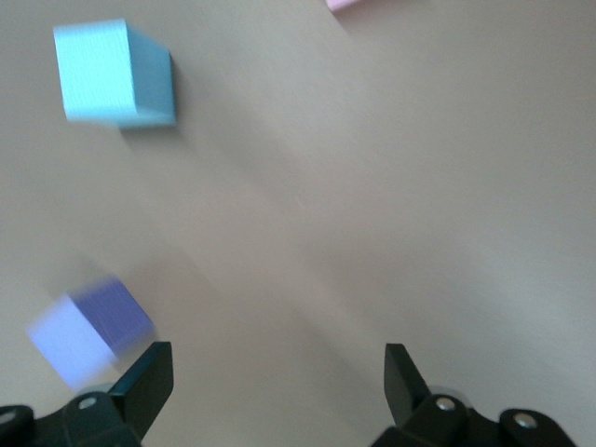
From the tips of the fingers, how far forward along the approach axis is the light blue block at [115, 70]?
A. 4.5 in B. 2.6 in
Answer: A.
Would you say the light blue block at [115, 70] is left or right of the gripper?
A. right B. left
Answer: B.
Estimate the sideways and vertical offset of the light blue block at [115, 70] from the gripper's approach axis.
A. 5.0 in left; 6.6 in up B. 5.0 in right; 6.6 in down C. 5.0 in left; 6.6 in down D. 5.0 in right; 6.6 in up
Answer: A.
